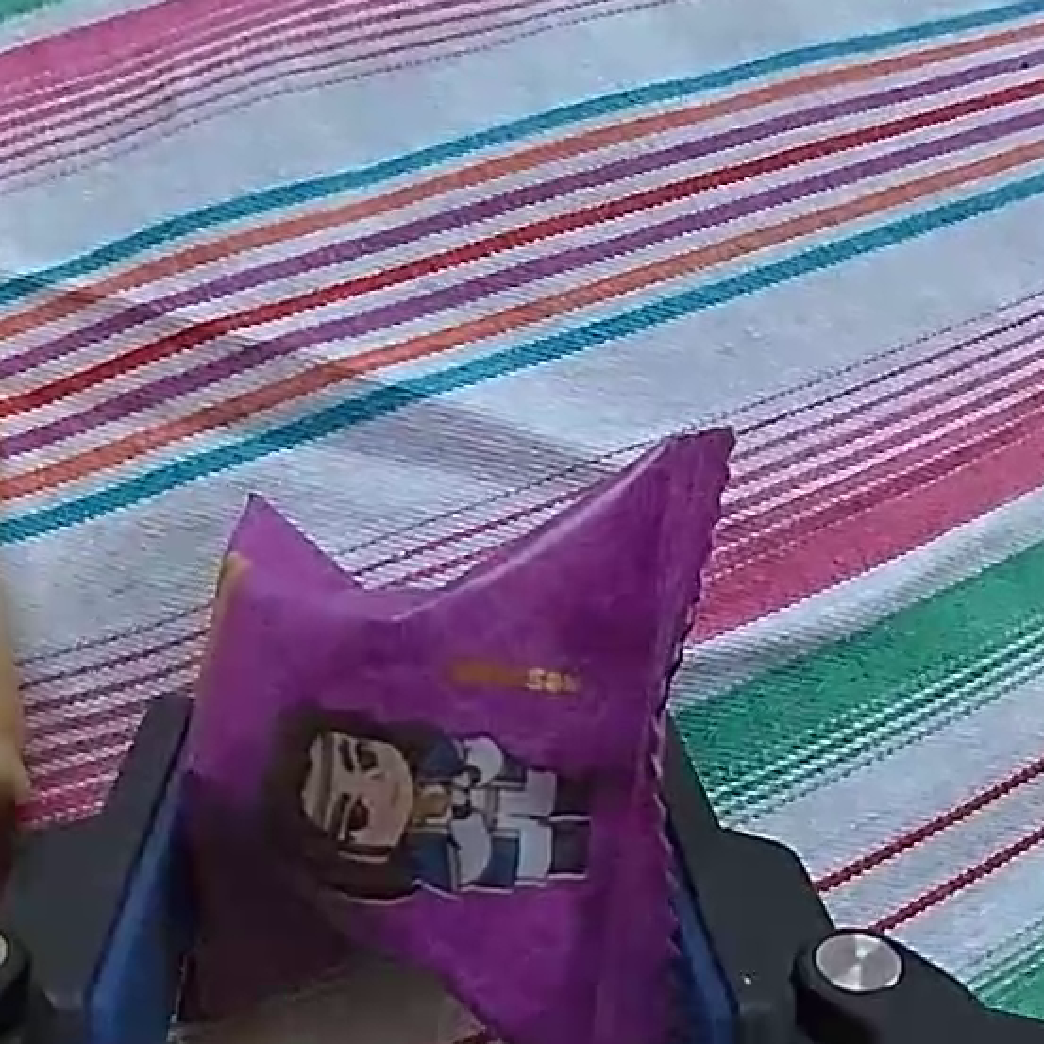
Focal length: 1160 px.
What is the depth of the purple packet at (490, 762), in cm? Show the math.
Actual size ≈ 4.0 cm
Edges: (194, 734), (658, 779)
Size in the image = √((658 - 194)² + (779 - 734)²) = 466 px
Distance from the camera = focal length · actual size / size in the image = 1160 · 4.0 / 466 = 10.0 cm
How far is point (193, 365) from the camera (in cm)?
14.2
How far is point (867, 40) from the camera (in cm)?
16.5
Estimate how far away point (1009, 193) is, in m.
0.156
